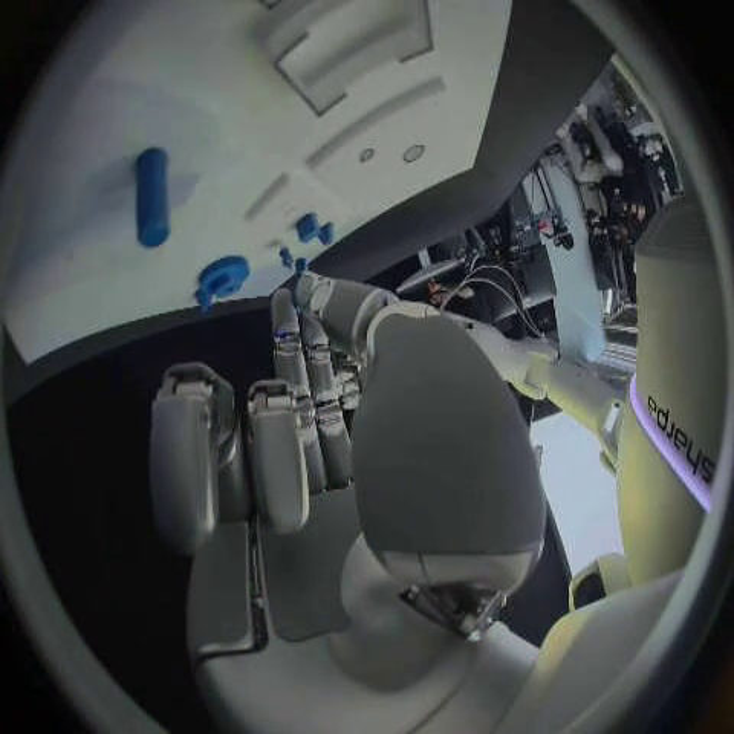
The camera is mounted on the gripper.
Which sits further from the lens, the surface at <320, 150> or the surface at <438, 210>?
The surface at <438, 210>.
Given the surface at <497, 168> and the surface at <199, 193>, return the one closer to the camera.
The surface at <199, 193>.
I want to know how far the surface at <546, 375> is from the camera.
37.0 cm.
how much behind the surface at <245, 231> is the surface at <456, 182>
7.7 cm.
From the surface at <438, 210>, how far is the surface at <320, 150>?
29.1 cm.
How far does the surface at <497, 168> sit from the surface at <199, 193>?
37.7 cm.
